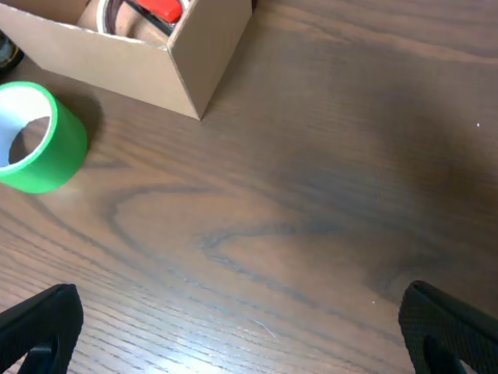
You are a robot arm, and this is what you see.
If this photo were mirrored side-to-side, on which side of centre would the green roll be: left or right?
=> right
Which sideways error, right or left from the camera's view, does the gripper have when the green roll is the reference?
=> right
